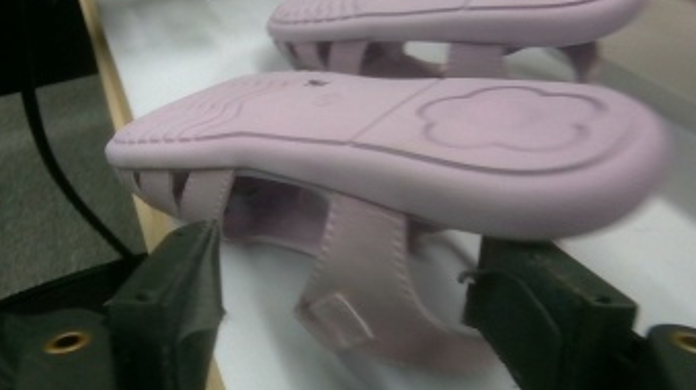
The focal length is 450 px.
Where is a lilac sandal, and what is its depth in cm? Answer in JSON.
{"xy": [333, 163], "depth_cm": 10.3}
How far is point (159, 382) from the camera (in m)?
0.067
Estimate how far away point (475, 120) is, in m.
0.099
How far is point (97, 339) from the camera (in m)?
0.064
